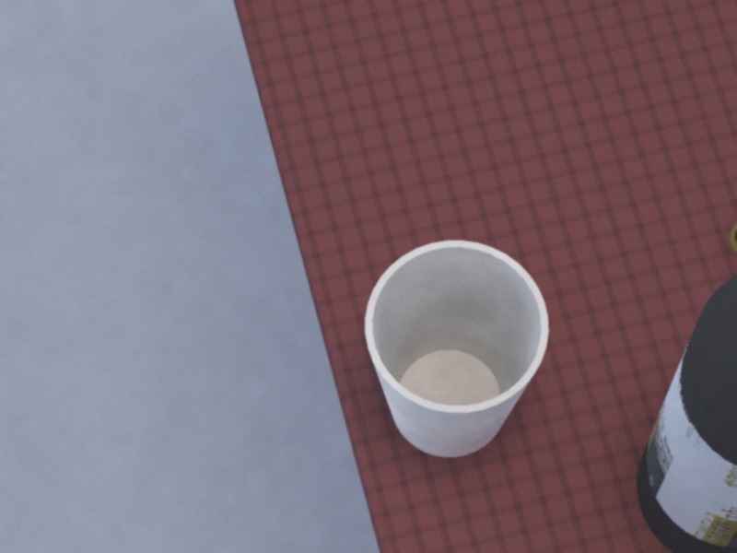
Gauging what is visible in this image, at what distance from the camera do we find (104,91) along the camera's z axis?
1.942 meters

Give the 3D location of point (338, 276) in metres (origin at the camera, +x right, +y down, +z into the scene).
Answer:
(-0.014, 0.000, 1.018)

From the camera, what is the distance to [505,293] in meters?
0.930

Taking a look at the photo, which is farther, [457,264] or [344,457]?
[344,457]

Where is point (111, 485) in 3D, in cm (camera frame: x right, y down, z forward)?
(-21.8, 17.7, 180.6)

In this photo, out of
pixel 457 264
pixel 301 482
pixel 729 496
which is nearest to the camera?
pixel 729 496

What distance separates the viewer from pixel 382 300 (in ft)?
2.995

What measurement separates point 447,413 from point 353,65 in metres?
0.239

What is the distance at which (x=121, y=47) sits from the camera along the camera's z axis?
1958 mm

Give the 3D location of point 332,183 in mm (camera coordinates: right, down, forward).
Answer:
(-18, -45, 1036)

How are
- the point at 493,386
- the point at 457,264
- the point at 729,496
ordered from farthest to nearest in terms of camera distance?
1. the point at 493,386
2. the point at 457,264
3. the point at 729,496

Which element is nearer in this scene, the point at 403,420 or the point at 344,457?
the point at 403,420

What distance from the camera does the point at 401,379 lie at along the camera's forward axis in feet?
3.263

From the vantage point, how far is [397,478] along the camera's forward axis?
982 millimetres

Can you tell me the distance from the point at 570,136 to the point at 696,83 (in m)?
0.070

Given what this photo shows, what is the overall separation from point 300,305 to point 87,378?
0.640 ft

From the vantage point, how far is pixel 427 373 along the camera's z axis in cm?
99.6

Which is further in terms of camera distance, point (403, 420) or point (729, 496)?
point (403, 420)

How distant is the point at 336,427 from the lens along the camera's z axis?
71.84 inches

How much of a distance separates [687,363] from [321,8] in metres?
0.335

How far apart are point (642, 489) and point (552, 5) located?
0.849ft

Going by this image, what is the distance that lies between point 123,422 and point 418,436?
902 mm

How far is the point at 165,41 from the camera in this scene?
1.960 metres
